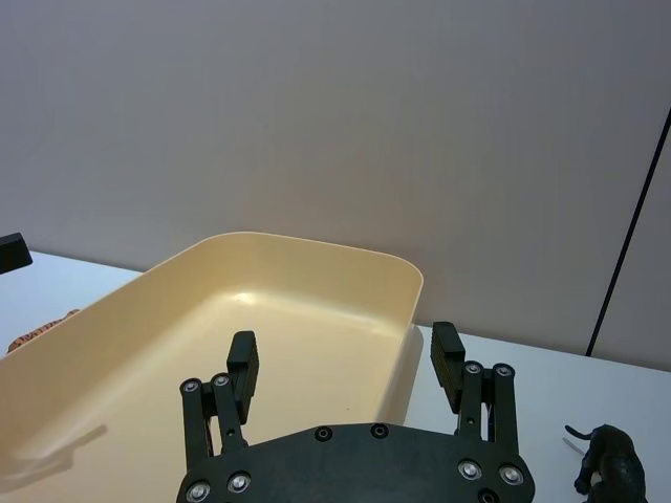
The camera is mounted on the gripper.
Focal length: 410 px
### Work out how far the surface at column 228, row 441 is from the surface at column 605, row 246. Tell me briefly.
approx 38.2 centimeters

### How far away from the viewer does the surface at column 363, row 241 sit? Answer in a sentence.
The depth is 44.5 centimeters.

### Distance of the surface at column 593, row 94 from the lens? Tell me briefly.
Approximately 33.2 centimeters.

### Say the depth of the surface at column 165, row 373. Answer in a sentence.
Its depth is about 37.3 centimeters.

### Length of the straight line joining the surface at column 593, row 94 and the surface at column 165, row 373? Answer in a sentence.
I'd say 43.9 centimeters.

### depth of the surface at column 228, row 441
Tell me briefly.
12.7 centimeters, roughly.

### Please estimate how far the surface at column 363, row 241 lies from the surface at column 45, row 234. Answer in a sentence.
That's roughly 45.7 centimeters.

